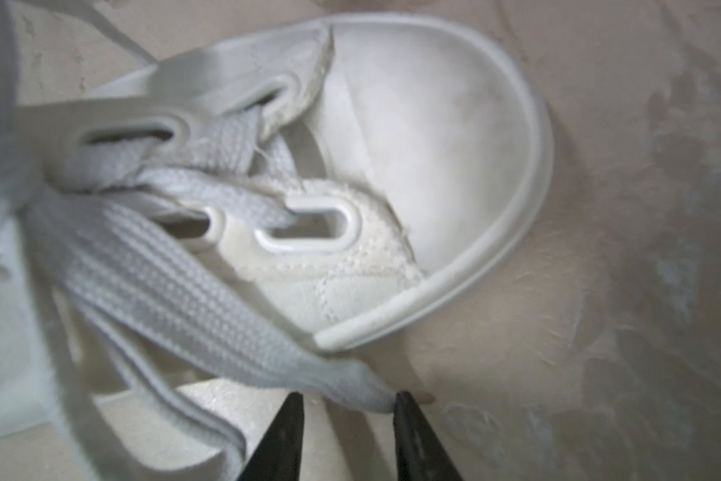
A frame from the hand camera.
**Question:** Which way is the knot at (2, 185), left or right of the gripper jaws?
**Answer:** left

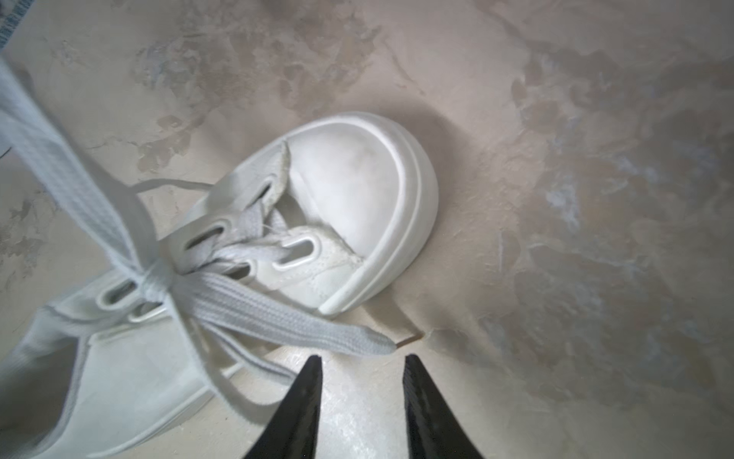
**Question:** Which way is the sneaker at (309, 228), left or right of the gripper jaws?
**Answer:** left

